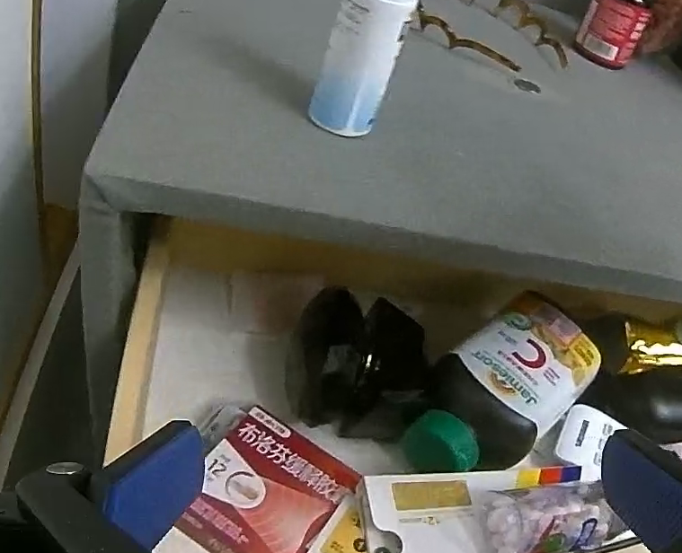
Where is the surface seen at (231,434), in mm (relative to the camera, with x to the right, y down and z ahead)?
(-51, 72, 299)

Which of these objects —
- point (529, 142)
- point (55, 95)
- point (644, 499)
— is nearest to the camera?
point (644, 499)

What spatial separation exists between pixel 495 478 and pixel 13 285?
1.365 ft

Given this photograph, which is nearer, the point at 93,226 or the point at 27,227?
the point at 93,226

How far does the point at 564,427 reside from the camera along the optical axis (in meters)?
0.36

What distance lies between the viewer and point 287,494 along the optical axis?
0.937 feet

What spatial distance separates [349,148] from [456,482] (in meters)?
0.17

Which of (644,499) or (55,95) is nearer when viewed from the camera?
(644,499)

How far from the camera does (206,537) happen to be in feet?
0.89

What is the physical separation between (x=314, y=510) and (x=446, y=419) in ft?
0.26

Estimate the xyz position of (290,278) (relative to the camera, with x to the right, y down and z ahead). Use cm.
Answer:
(-3.0, 0.1, 39.2)

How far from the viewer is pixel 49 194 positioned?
57.0 centimetres

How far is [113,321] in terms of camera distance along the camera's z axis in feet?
0.99

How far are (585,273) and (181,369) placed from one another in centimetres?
20.9

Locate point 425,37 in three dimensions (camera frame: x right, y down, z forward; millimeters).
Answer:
(56, -166, 436)

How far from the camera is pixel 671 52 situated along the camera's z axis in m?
0.56

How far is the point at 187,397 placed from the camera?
12.87 inches

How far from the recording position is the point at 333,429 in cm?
32.7

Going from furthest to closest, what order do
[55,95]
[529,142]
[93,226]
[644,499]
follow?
[55,95] → [529,142] → [93,226] → [644,499]

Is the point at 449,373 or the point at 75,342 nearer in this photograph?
the point at 449,373

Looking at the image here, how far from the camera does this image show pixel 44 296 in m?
0.61

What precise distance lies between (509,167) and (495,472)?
16.1 centimetres
